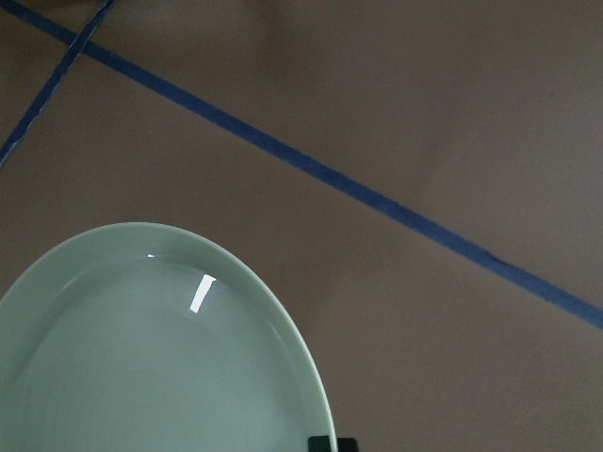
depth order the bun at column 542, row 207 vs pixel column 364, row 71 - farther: no bun in view
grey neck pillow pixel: no grey neck pillow visible
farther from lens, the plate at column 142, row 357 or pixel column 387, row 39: pixel column 387, row 39
